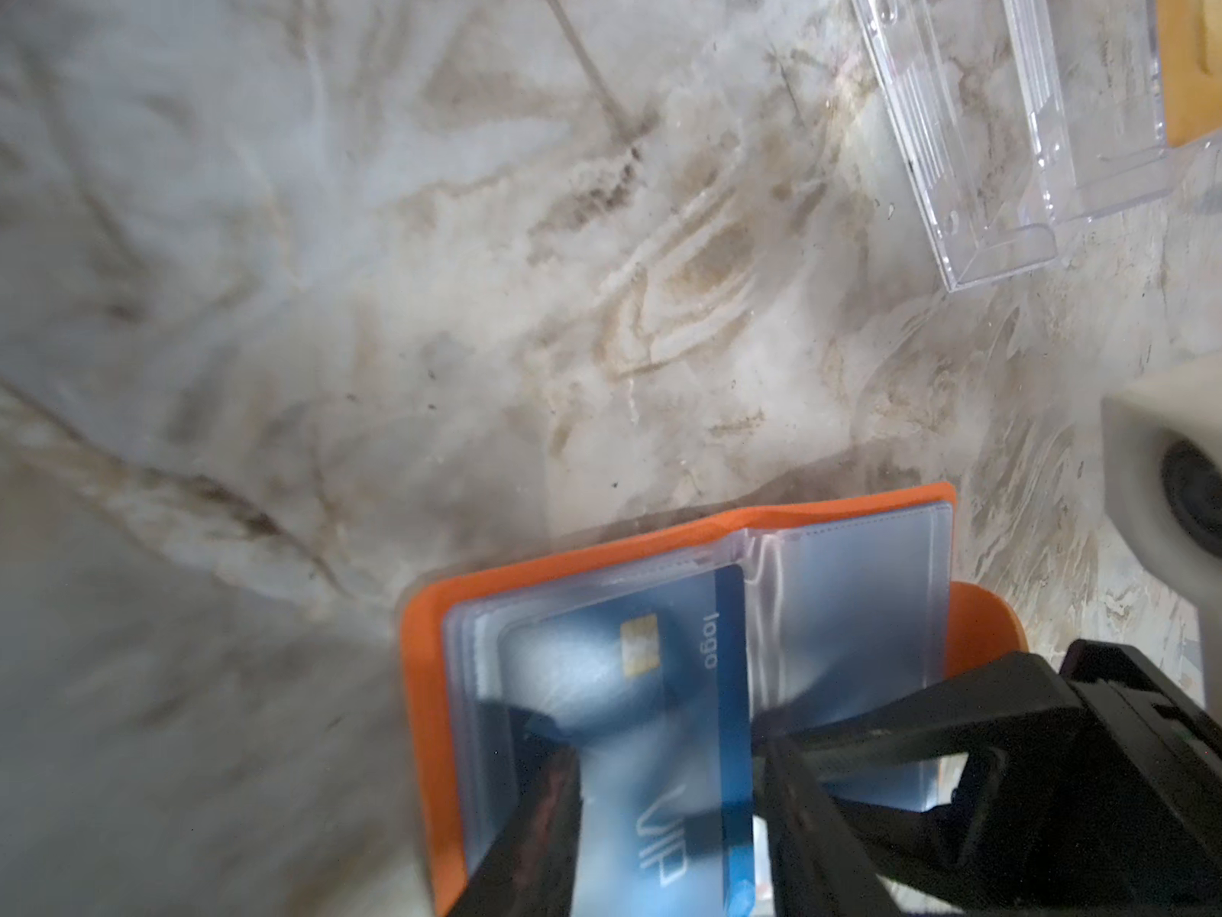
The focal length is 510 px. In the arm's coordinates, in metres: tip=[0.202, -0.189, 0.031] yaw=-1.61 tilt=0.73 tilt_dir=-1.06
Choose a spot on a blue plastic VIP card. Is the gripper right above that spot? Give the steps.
Blue plastic VIP card: pixel (630, 675)
Spot straight below the gripper: (630, 746)
Offset right in the image ≈ -0.001 m
Offset up in the image ≈ 0.014 m
Image right, in the arm's axes = (cos(yaw), sin(yaw)) = (cos(-1.61), sin(-1.61)) = (-0.039, -0.999)
Image up, in the arm's axes = (-sin(yaw), cos(yaw)) = (0.999, -0.039)
Move = offset right × image right + offset up × image up = -0.001 × (-0.039, -0.999) + 0.014 × (0.999, -0.039) = (0.014, 0.000) m
Goal = tip + move = (0.202, -0.189) + (0.014, 0.000) = (0.216, -0.189) m
Length of the move = √(0.014² + 0.000²) = 0.014 m
Lined up (within 0.02 m)? 0.014 < 0.02, so yes
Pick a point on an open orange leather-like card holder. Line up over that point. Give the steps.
Open orange leather-like card holder: pixel (422, 715)
Spot straight below the gripper: (630, 746)
Offset right in the image ≈ -0.036 m
Offset up in the image ≈ 0.014 m
Image right, in the arm's axes = (cos(yaw), sin(yaw)) = (cos(-1.61), sin(-1.61)) = (-0.039, -0.999)
Image up, in the arm's axes = (-sin(yaw), cos(yaw)) = (0.999, -0.039)
Move = offset right × image right + offset up × image up = -0.036 × (-0.039, -0.999) + 0.014 × (0.999, -0.039) = (0.015, 0.035) m
Goal = tip + move = (0.202, -0.189) + (0.015, 0.035) = (0.217, -0.154) m
Length of the move = √(0.015² + 0.035²) = 0.038 m
Lined up before the move (within 0.02 m)? 0.038 ≥ 0.02, so no
